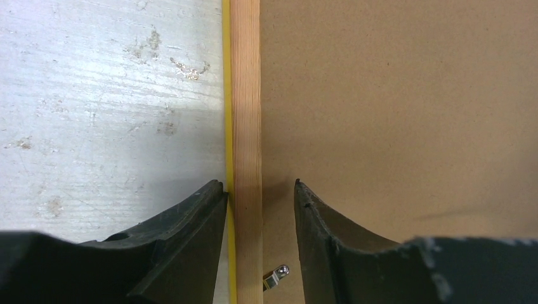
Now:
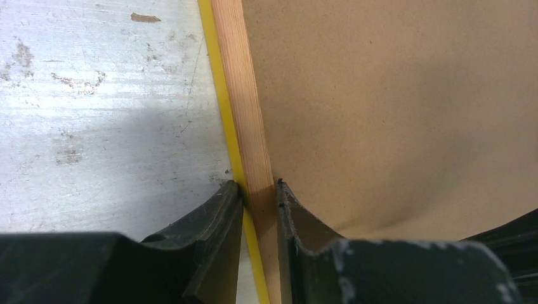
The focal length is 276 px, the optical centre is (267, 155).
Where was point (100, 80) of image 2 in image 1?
[205, 69]
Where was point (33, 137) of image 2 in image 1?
[145, 107]
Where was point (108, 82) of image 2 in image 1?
[211, 72]
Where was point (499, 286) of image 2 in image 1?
on the gripper
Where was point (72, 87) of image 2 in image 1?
[182, 71]
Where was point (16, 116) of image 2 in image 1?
[137, 87]
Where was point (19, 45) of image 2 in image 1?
[154, 32]
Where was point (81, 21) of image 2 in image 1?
[201, 19]
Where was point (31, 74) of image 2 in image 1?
[156, 55]
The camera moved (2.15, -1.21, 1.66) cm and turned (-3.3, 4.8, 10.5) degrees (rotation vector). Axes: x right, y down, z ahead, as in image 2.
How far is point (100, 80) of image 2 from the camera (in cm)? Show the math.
Match in image 1: (205, 69)
Lens distortion: small
Corrected for the turn = (205, 69) rotated by (3.3, -4.8, -10.5) degrees = (162, 64)
Disparity in x = 162 - 100 = 62 px
Pixels from centre = 162 - 267 = -105 px
Depth = (focal length × move right - pixels from centre × move ahead) / disparity = (276 × 2.15 - (-105) × 1.66) / 62 = (593.4 - (-174.3)) / 62 = 767.7 / 62 = 12.4 cm
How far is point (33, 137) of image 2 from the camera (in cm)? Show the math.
Match in image 1: (145, 107)
Lens distortion: small
Corrected for the turn = (145, 107) rotated by (3.3, -4.8, -10.5) degrees = (106, 115)
Disparity in x = 106 - 33 = 73 px
Pixels from centre = 106 - 267 = -161 px
Depth = (focal length × move right - pixels from centre × move ahead) / disparity = (276 × 2.15 - (-161) × 1.66) / 73 = (593.4 - (-267.26)) / 73 = 860.66 / 73 = 11.8 cm
